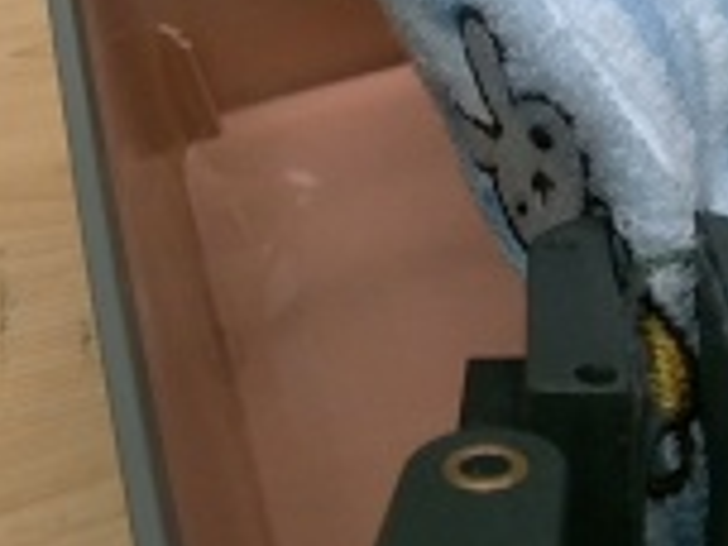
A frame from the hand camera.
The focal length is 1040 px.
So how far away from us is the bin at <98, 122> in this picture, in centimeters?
I'd estimate 21.6 centimeters.

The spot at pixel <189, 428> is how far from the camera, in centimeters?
Somewhere near 20.1 centimeters.

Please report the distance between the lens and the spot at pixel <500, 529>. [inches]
It's 2.5 inches away.

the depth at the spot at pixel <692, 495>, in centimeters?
About 9.4 centimeters from the camera.

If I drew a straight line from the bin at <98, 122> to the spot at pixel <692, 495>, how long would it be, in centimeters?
Roughly 15.6 centimeters in a straight line.

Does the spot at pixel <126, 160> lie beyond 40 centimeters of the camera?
No.

